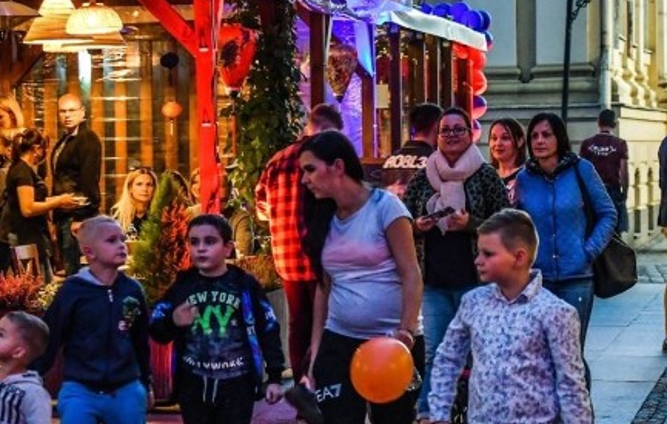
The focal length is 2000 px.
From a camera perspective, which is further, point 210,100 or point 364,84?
point 364,84

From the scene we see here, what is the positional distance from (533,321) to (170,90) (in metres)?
12.7

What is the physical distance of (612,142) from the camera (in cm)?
2043

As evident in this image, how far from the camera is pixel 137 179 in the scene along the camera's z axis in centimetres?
1500

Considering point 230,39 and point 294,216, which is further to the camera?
point 230,39

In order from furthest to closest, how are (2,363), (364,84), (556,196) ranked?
(364,84)
(556,196)
(2,363)

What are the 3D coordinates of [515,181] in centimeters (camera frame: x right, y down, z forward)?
(97, -16, 1080)

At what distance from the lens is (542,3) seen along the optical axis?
88.5 ft

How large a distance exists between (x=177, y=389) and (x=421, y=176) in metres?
2.96

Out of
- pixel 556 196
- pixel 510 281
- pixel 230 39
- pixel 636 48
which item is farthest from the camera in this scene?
pixel 636 48

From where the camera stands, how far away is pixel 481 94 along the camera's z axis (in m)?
24.4

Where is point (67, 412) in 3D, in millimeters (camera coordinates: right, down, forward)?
(-1095, 822, 8184)

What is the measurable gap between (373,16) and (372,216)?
7.94 metres

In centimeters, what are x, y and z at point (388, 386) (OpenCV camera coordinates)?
(20, 63, 720)

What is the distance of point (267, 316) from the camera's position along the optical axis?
26.7 ft

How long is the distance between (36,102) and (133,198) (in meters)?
3.93

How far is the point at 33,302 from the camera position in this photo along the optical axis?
41.3 ft

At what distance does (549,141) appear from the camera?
10.3m

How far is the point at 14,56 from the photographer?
1853cm

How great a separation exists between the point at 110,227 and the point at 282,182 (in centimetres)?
279

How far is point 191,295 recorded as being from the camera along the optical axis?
8.11 metres

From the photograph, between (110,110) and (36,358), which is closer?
(36,358)

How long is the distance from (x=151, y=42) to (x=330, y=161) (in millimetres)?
11078
